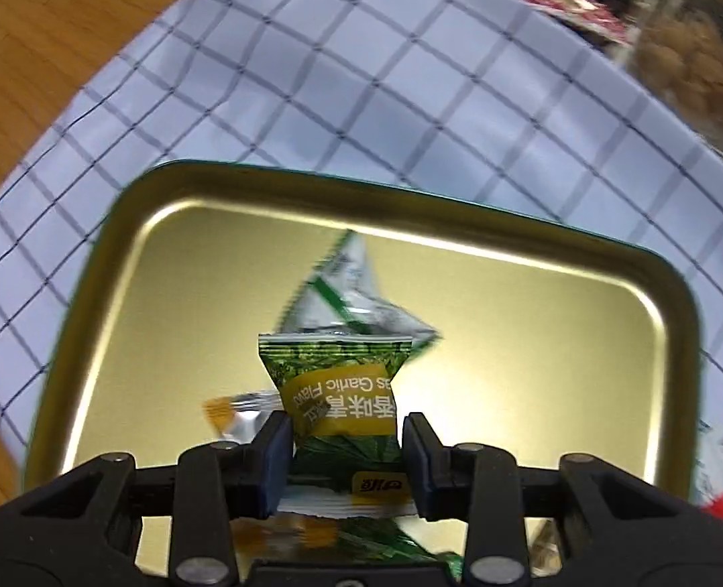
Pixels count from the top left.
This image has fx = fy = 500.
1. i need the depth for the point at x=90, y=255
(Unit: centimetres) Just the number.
21.7
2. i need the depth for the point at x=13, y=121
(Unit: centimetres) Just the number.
66.0
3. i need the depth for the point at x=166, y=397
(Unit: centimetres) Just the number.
22.6
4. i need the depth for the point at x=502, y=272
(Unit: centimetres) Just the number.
25.1
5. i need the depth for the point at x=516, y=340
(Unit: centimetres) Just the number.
24.0
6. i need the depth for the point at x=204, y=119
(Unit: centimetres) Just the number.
28.2
